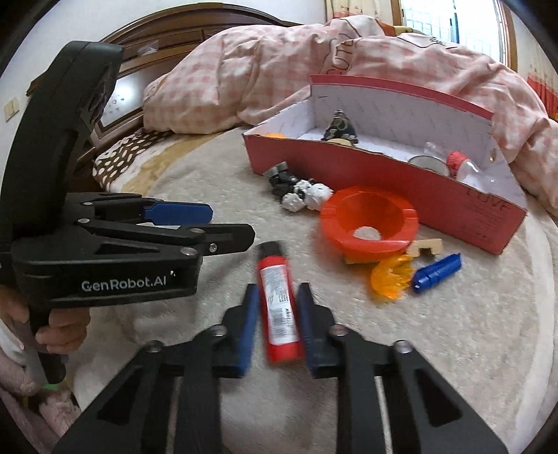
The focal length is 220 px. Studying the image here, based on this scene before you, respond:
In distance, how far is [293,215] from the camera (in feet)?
0.588

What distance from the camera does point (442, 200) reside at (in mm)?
126

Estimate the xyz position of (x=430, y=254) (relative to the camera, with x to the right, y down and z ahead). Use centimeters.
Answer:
(11.3, 1.4, 13.1)

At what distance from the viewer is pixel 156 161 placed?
351 mm

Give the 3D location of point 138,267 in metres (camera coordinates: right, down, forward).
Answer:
(-0.049, 0.011, 0.062)

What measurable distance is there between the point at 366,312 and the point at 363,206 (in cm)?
8.1

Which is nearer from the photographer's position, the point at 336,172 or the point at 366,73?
the point at 336,172

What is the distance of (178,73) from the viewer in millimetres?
336

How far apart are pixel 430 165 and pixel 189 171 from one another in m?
0.293

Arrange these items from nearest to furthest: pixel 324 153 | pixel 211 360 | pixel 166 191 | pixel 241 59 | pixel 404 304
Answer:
pixel 211 360 < pixel 404 304 < pixel 324 153 < pixel 166 191 < pixel 241 59

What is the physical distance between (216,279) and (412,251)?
0.450 feet

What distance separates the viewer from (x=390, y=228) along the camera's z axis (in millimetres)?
141

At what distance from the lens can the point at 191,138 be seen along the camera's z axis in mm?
401

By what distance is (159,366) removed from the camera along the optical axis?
2.15 inches

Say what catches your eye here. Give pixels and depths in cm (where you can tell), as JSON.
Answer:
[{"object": "wooden headboard", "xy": [181, 38]}, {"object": "wooden block", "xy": [425, 246], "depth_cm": 12.4}, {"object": "funnel", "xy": [370, 220], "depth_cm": 15.7}]

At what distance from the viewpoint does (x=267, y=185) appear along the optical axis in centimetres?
21.6

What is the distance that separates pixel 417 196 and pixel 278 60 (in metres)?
0.311

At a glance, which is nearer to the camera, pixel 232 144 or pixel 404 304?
pixel 404 304
